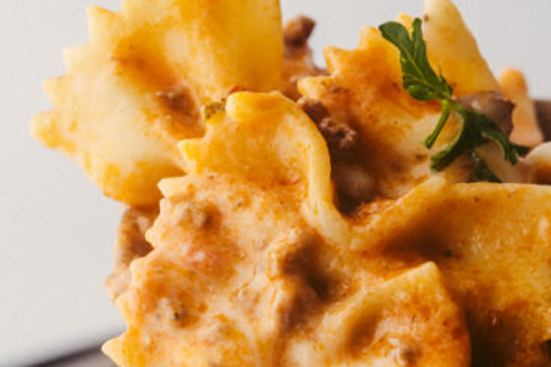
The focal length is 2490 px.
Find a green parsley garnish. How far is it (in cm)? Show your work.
Pixel: (451, 105)
Endpoints: (387, 23), (499, 182)
Size in the image = √((499 − 387)² + (182 − 23)²) = 194 px
Physical size ≈ 2.6 cm
Depth = focal length × physical size / size in the image = 2490 × 2.6 / 194 = 33.4 cm
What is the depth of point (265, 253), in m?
0.326
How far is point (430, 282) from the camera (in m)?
0.321
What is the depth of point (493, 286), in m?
0.329
